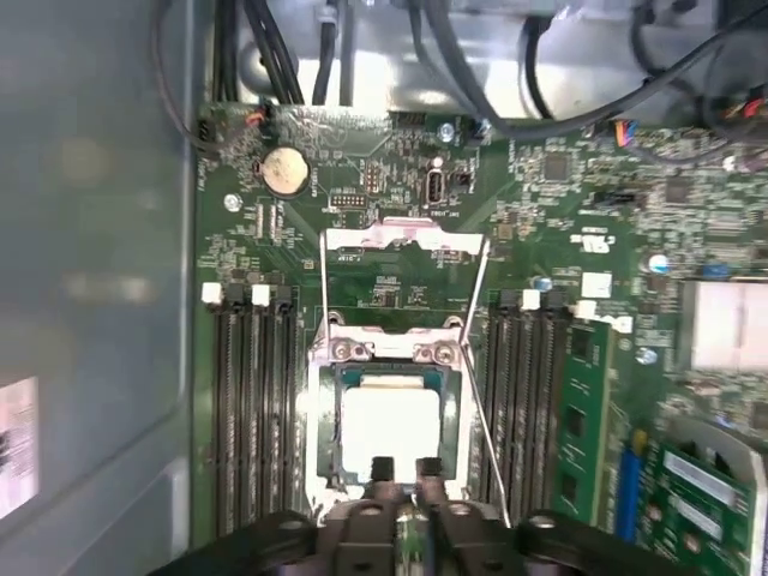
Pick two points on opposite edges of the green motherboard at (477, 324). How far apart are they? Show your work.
Actual span ≈ 22.8 cm
Endpoints: (195, 324), (684, 324)
Span in the image = 684 − 195 = 489 px
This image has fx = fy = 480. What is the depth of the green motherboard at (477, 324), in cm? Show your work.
Depth = focal length × actual span / span in the image = 480 × 22.8 / 489 = 22.4 cm
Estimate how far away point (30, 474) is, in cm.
11.4
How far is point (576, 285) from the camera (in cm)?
22.2
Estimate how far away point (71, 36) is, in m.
0.122
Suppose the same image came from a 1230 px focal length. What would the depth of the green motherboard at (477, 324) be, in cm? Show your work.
Depth = focal length × actual span / span in the image = 1230 × 22.8 / 489 = 57.3 cm
